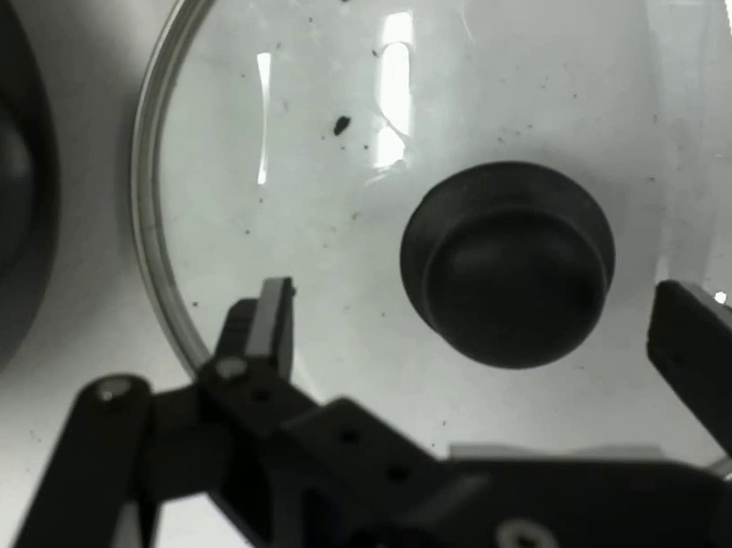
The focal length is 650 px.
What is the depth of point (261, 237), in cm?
24.3
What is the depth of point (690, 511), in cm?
8.7
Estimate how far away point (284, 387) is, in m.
0.111
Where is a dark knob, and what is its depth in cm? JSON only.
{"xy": [509, 241], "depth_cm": 18.3}
